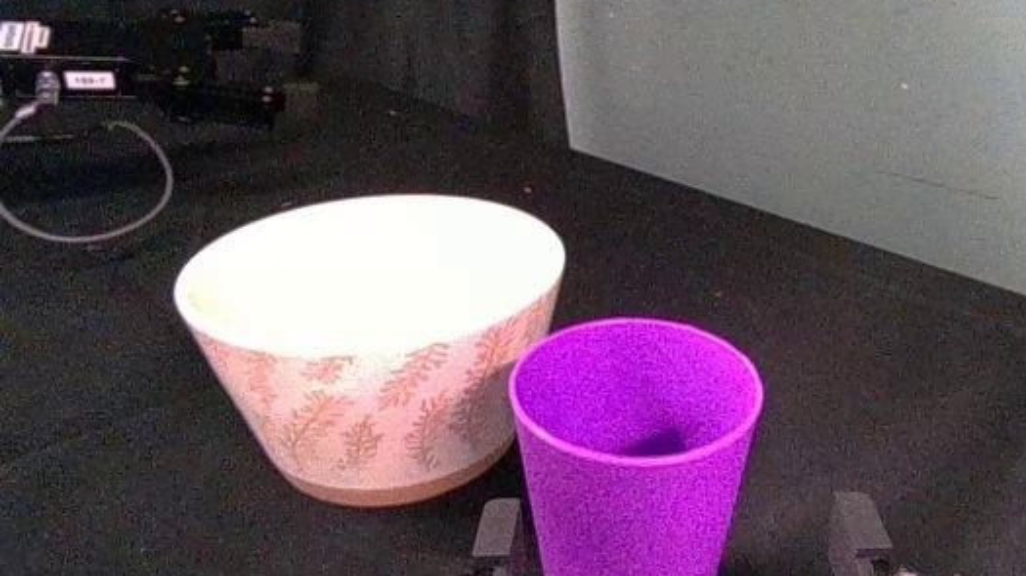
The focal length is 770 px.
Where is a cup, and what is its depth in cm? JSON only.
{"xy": [636, 411], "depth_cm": 23.6}
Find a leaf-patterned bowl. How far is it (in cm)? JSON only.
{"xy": [362, 325], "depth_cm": 33.1}
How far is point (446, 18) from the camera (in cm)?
97.7
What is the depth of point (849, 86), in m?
0.788
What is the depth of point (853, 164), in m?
0.810
